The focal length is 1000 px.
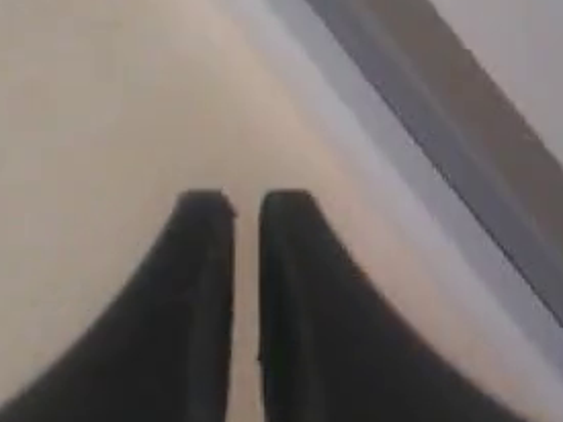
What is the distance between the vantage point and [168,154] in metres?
0.371

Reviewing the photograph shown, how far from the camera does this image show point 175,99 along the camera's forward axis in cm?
37.2

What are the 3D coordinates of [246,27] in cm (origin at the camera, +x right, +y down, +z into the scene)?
(-1.3, -6.8, 37.2)

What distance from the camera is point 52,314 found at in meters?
0.364

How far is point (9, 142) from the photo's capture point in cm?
36.5

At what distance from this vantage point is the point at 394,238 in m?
0.381

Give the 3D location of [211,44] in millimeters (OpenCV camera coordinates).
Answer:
(-26, -63, 375)

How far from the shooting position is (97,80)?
0.369 m

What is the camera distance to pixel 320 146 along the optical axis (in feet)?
1.243

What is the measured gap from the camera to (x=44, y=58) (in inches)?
14.47

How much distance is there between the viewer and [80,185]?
1.206 ft
